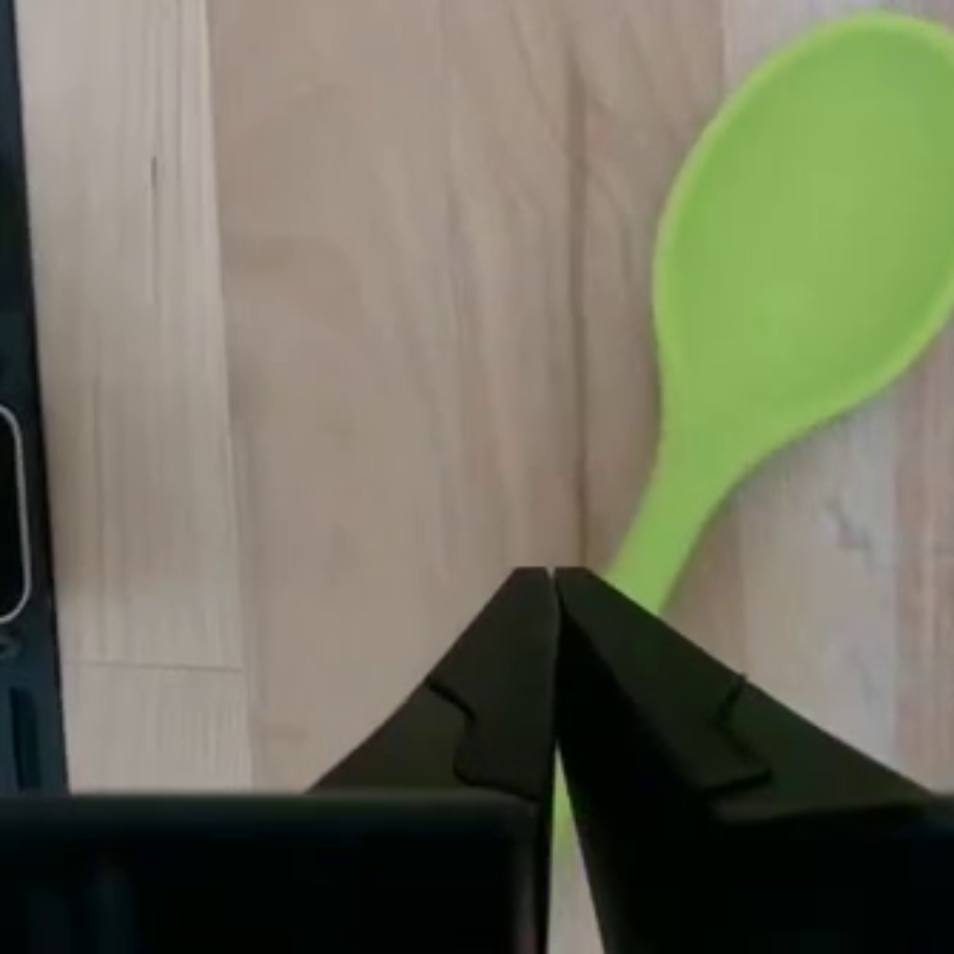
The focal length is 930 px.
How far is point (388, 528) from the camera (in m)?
0.177
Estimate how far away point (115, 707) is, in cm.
19.9
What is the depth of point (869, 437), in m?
0.150
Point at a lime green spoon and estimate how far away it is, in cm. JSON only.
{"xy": [824, 215], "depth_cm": 14.1}
